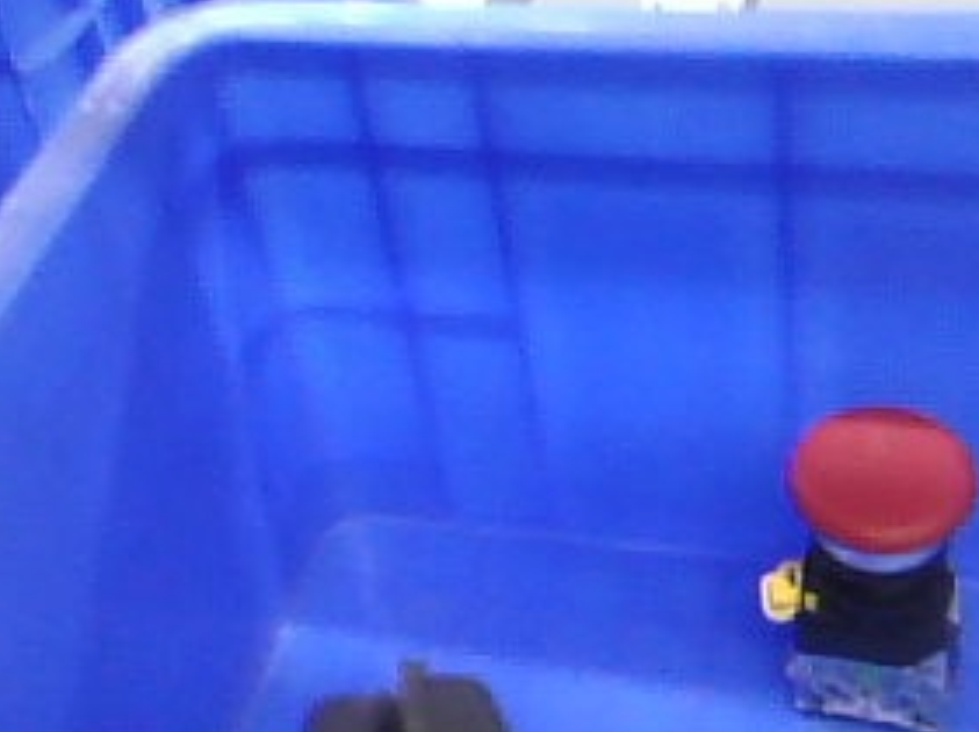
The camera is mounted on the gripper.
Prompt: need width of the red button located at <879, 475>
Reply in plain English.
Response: Looks like 1.4 in.

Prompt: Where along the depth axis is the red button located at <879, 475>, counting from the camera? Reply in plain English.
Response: 13.6 in, roughly.

